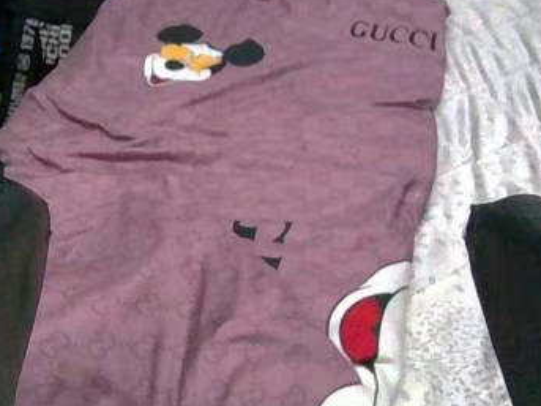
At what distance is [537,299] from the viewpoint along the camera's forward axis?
3.41 inches

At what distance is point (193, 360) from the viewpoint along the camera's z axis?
0.36 meters

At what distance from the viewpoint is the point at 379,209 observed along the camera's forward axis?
0.50 m

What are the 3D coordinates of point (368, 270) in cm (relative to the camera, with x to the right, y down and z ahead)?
(6.6, 4.6, 45.1)

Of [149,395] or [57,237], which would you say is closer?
[149,395]

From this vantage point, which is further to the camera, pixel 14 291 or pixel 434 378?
pixel 434 378

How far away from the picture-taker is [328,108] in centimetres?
62.8

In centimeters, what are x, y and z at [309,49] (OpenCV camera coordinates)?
(4.3, -17.0, 71.8)

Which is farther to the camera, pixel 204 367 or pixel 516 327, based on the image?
pixel 204 367

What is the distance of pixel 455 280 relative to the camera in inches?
18.93

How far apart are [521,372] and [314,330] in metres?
0.31

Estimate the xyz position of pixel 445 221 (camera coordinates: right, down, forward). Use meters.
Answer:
(0.138, 0.015, 0.530)

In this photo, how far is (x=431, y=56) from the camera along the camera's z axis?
0.71 m

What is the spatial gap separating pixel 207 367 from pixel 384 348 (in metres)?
0.11

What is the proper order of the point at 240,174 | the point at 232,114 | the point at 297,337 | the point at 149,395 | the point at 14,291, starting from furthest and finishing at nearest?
1. the point at 232,114
2. the point at 240,174
3. the point at 297,337
4. the point at 149,395
5. the point at 14,291

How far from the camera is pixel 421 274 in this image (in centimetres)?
48.5

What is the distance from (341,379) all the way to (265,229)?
13.8 cm

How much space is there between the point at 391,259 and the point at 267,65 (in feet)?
1.03

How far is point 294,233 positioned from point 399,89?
25.3 centimetres

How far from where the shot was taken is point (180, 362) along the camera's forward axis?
35.4cm

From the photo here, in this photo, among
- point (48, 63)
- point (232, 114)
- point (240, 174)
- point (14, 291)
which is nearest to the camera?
point (14, 291)

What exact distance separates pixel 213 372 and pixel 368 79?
40.2 centimetres

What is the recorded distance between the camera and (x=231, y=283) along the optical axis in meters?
0.39
